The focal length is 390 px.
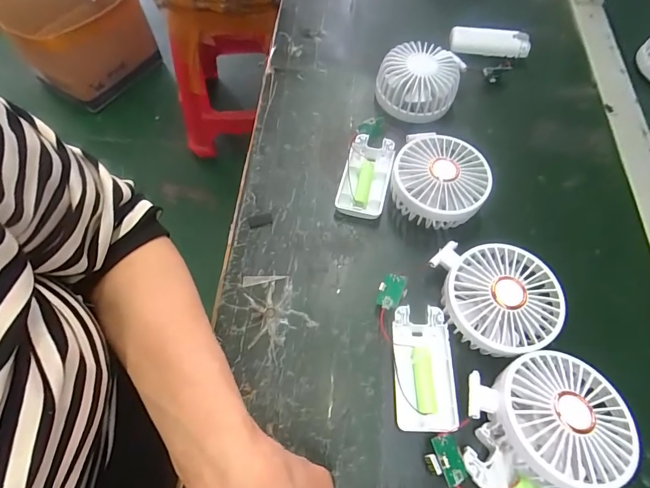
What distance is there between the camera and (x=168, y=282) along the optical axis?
29.1 centimetres

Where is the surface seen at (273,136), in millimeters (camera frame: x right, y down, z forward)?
(-56, -117, 422)

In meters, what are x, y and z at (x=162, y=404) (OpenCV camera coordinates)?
(-0.101, 0.100, 0.243)

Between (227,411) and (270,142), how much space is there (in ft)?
0.92

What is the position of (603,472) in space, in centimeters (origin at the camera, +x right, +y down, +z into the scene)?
(17.2, 14.1, 24.1)

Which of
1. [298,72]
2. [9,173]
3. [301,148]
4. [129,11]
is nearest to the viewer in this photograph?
[9,173]

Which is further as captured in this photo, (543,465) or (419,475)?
(419,475)

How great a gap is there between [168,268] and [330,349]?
5.62 inches

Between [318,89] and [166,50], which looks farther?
[166,50]

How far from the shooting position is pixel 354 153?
40.2cm

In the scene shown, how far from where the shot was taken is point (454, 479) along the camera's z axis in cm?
26.1

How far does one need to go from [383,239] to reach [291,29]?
1.031ft

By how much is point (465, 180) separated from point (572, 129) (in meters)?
0.21

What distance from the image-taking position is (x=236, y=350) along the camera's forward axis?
0.32 metres

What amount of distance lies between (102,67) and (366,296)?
60.98 inches

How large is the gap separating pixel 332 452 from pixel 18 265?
0.23 m

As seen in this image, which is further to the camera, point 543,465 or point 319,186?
point 319,186

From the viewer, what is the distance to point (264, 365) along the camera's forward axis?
1.026ft

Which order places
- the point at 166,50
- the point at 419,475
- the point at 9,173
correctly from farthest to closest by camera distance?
1. the point at 166,50
2. the point at 419,475
3. the point at 9,173

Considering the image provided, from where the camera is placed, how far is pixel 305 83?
0.46 m

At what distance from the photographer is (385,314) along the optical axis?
321 millimetres

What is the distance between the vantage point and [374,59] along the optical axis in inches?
18.43

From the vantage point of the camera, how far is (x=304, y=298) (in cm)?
33.9
